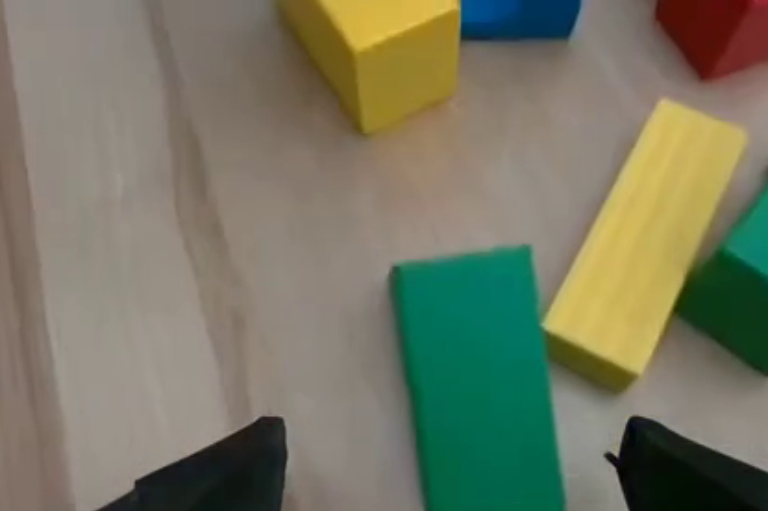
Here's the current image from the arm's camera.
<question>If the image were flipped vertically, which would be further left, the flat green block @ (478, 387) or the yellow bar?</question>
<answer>The flat green block</answer>
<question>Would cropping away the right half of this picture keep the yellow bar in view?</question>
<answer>No</answer>
